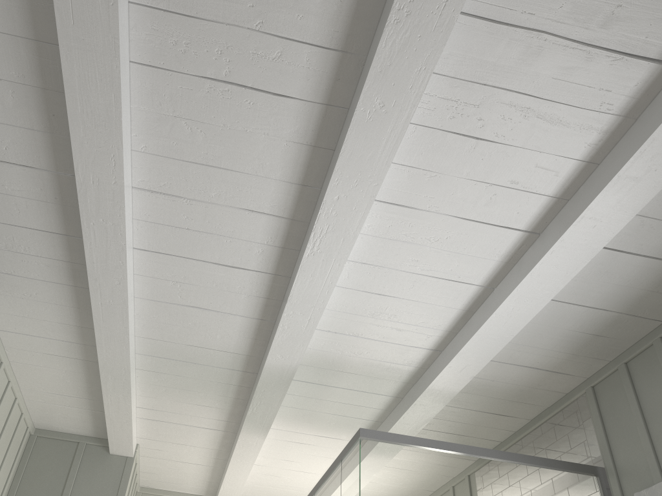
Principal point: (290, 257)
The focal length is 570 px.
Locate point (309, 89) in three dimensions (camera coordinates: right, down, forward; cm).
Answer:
(6, -51, 174)

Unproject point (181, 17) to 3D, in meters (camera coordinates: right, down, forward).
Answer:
(-0.30, -0.67, 1.60)

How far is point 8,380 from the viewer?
342 centimetres

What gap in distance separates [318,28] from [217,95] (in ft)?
1.27

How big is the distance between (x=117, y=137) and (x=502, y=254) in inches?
59.2

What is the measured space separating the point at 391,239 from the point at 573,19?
984 millimetres

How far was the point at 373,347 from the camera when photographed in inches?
113

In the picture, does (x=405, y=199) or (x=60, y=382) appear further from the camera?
(x=60, y=382)

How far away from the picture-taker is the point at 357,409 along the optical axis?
344 centimetres

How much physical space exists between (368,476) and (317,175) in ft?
4.50

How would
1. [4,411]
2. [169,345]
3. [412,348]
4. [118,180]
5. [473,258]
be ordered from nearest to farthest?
[118,180] < [473,258] < [412,348] < [169,345] < [4,411]

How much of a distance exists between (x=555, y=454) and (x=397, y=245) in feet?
5.70

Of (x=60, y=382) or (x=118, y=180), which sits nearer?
(x=118, y=180)

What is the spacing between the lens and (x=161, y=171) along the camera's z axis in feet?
6.75

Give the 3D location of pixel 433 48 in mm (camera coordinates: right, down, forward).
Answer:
(376, -551, 1505)

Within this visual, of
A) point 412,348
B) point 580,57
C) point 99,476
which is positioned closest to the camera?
point 580,57

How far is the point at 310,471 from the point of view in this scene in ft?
14.3

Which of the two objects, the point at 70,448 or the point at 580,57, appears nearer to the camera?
the point at 580,57

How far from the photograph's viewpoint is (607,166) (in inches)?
72.2

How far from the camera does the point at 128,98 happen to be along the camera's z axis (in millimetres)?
1800

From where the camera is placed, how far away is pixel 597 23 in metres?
1.52

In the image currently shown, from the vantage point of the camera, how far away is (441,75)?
167 cm

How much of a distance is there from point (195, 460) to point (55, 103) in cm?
324
